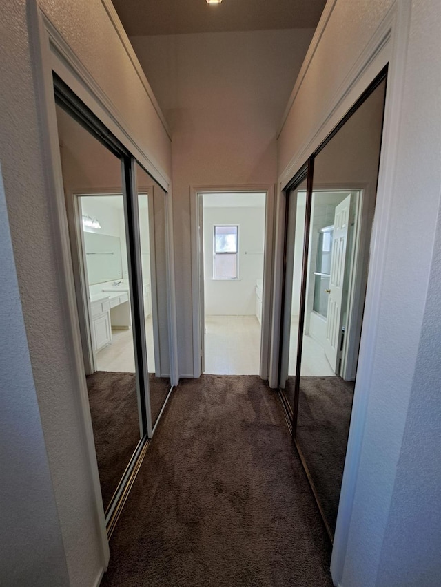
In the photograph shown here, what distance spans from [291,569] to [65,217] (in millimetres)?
1855

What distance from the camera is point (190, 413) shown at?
2057mm

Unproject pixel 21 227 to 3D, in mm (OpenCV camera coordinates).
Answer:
(-565, -188, 619)

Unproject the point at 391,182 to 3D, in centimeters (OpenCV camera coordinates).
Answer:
(54, -35, 69)

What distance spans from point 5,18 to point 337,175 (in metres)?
1.44

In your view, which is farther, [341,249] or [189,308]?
[189,308]

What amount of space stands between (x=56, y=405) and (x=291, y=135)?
7.31 ft

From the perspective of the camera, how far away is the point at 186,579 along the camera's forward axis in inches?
39.8

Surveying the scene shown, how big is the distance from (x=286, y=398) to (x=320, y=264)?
1425 mm

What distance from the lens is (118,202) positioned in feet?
4.80

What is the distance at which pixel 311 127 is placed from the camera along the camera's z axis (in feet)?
4.30

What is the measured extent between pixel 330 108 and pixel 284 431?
2242 mm

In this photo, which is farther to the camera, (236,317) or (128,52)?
(236,317)

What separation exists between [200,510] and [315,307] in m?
1.49

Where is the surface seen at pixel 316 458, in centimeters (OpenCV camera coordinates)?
(67, 115, 152)

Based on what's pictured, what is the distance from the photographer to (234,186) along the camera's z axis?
224 cm

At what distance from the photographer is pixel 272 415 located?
206 centimetres

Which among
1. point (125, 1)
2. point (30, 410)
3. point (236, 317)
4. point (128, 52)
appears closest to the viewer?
point (30, 410)

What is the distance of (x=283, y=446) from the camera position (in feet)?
5.66

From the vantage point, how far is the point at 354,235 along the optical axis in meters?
1.18

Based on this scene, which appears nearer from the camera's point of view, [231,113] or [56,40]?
[56,40]

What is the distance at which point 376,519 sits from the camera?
2.50 feet

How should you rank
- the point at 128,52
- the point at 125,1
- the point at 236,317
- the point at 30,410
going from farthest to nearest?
the point at 236,317 > the point at 125,1 > the point at 128,52 > the point at 30,410
